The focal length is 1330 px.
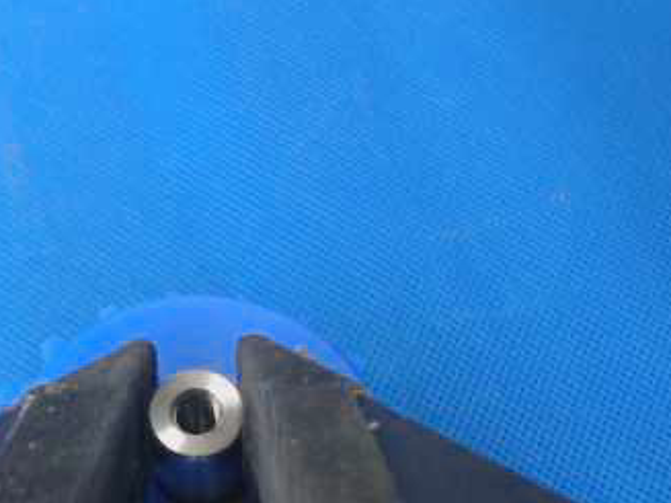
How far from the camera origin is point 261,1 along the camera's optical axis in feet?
0.869

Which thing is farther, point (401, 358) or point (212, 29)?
point (212, 29)

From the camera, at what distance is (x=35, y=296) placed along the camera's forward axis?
0.734 feet

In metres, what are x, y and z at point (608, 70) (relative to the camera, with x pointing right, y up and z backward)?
(0.053, 0.035, -0.269)

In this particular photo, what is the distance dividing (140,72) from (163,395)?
0.125 m

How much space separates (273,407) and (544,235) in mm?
131

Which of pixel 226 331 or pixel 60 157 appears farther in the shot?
pixel 60 157

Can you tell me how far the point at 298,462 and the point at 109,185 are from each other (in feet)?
0.455

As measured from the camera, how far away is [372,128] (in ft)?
0.830

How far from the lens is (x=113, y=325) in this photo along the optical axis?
17.7 centimetres

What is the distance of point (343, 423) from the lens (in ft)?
0.390

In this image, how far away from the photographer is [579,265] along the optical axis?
0.801 ft

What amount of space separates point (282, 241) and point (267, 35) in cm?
4.6

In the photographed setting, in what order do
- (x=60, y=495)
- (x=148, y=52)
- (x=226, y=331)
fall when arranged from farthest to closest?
(x=148, y=52), (x=226, y=331), (x=60, y=495)

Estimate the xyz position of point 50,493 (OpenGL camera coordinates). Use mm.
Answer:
(-21, -18, -99)

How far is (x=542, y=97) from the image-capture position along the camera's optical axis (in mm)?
263

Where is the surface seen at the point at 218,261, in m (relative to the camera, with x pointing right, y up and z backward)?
(-0.020, -0.002, -0.233)

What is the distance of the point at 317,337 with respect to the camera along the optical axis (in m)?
0.180

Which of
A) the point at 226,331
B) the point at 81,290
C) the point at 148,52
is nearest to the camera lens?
the point at 226,331

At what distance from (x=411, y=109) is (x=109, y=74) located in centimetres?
5.7

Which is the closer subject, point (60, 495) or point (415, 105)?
point (60, 495)

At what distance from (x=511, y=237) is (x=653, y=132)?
0.128ft

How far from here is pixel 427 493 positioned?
0.099 m
